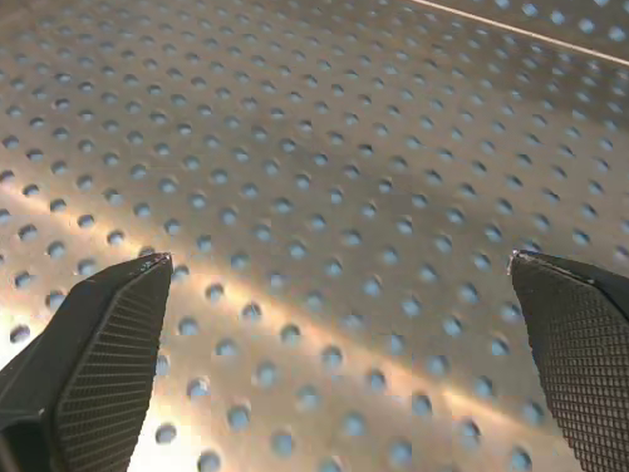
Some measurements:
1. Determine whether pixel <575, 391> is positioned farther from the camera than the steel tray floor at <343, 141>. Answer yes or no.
No.
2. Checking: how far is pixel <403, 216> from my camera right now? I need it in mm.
Close to 227 millimetres.
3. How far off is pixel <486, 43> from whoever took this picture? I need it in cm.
Roughly 30.4 centimetres from the viewpoint.
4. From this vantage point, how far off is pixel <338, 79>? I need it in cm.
Its depth is about 27.7 centimetres.
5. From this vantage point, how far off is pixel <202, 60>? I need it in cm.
27.9 centimetres or so.
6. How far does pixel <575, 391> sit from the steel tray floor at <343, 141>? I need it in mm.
That's roughly 186 millimetres.
